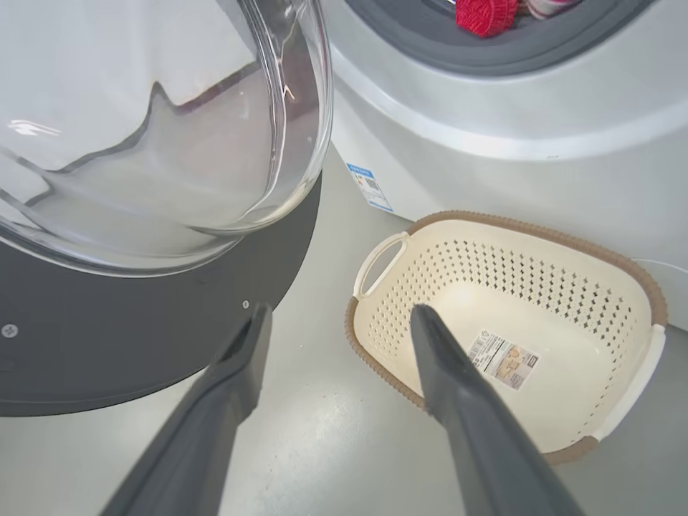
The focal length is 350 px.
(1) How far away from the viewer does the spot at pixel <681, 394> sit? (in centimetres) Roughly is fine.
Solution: 37 centimetres.
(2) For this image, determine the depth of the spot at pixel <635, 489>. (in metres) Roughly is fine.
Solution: 0.34 metres.
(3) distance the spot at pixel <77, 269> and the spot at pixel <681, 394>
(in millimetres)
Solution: 549 millimetres.
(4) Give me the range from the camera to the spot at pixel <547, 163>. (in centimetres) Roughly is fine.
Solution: 33 centimetres.
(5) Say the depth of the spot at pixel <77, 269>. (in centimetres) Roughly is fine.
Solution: 19 centimetres.
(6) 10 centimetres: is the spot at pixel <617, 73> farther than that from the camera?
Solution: Yes.
